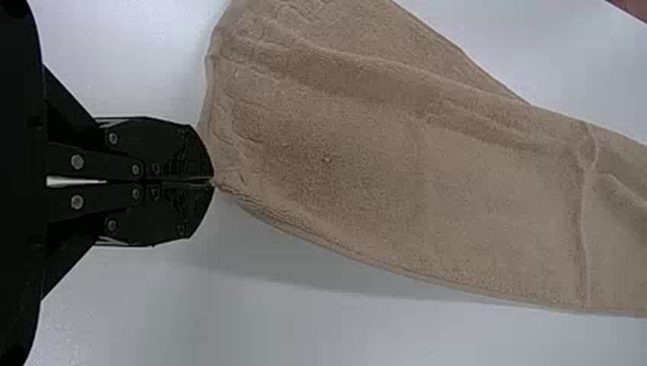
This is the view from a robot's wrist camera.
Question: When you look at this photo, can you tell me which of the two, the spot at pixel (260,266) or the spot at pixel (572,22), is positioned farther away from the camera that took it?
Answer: The spot at pixel (572,22)

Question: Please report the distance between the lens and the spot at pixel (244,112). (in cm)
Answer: 25.9 cm

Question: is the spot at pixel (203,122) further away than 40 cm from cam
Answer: No

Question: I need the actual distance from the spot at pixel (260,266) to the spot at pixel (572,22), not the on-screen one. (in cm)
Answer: 54.8 cm

